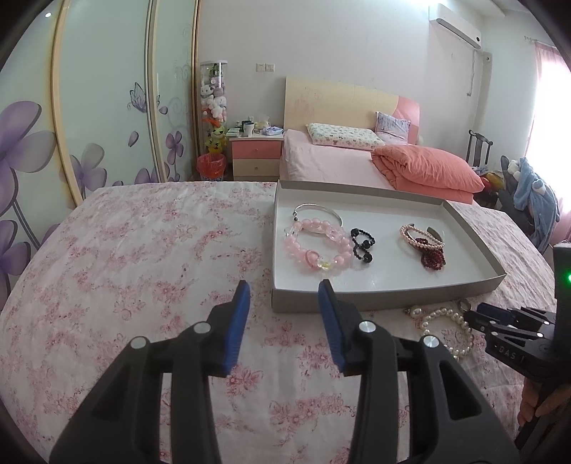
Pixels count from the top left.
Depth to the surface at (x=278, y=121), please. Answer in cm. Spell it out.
One hundred ninety-eight centimetres

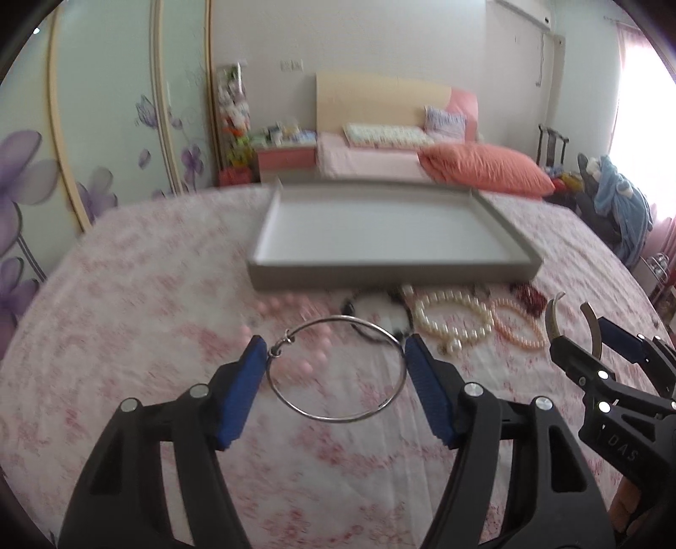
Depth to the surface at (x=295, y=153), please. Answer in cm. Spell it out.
One hundred seventy-seven centimetres

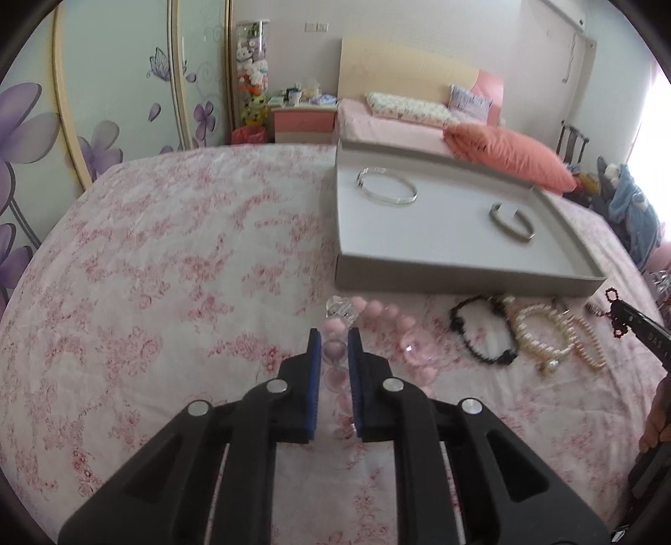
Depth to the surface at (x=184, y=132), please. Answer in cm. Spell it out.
One hundred eleven centimetres

